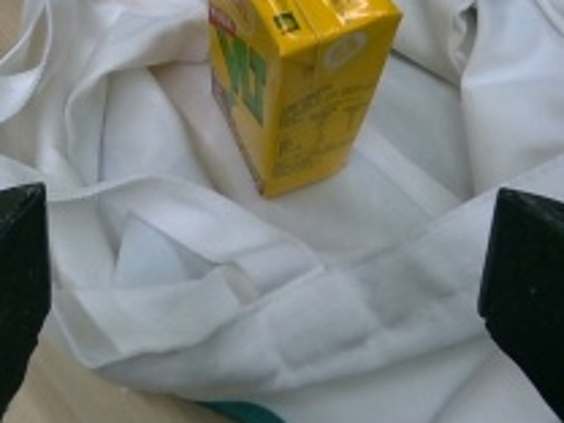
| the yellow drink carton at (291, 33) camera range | 16.9 centimeters |
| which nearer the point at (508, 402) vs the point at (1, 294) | The point at (1, 294) |
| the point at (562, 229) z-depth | 8.3 centimeters |
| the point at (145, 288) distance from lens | 19.9 centimeters |
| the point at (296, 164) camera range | 24.0 centimeters |
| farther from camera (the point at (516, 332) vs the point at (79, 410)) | The point at (79, 410) |
